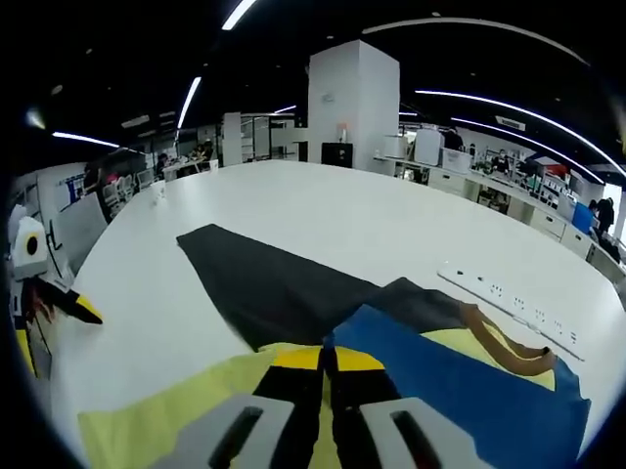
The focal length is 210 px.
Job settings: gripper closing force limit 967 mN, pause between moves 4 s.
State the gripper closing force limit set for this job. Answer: The gripper closing force limit is 967 mN.
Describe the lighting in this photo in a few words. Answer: Bright strip lights under a dark ceiling.
Estimate how far from the lens the garment seen at (283, 289) is. (in inches) Number only. Answer: 8.6
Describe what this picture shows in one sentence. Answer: A wide-angle view shows a gripper over a multicoloured garment on a white table, with a power strip to the right and a large office or lab space behind.
dist the garment seen at (283, 289) to the white pillar seen at (352, 97)? (in inches) Number only. Answer: 101.6
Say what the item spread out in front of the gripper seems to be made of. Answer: It seems to be made of soft fabric.
